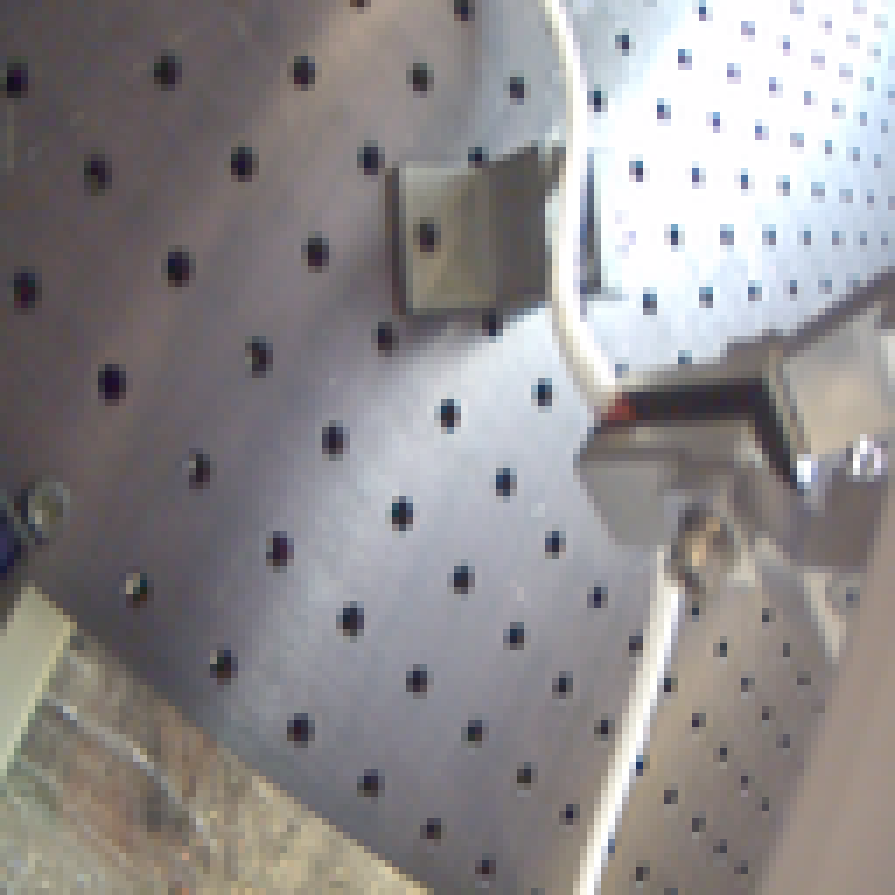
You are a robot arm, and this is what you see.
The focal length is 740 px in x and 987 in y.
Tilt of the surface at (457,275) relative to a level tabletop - 1°
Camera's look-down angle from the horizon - 55°
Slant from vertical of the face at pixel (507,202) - 2°
